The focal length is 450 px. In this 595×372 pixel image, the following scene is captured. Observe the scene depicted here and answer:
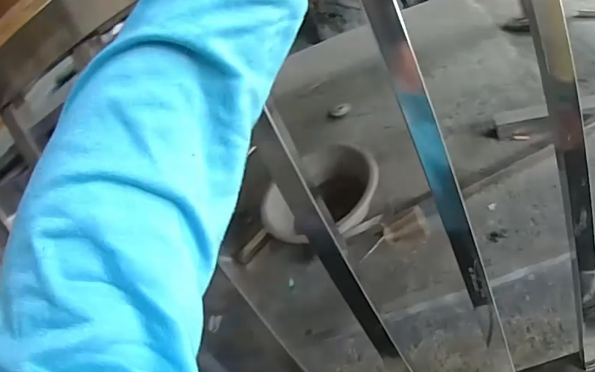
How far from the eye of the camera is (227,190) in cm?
23.9

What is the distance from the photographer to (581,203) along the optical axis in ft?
1.214

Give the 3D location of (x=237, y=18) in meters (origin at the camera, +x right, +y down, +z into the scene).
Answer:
(-0.031, -0.077, 0.202)

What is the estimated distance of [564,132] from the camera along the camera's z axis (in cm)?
33.9

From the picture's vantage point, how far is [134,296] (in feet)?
0.615

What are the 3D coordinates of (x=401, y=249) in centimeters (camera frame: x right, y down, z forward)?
(24.0, 14.8, 102.8)

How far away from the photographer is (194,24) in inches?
7.71

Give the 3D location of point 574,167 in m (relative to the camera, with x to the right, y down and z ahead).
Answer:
(0.248, -0.019, 0.354)

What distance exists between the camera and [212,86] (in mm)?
215

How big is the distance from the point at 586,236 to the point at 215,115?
0.385 meters

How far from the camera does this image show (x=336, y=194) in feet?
3.646

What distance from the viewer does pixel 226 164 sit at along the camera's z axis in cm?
23.1

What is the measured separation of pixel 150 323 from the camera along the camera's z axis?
19.0cm
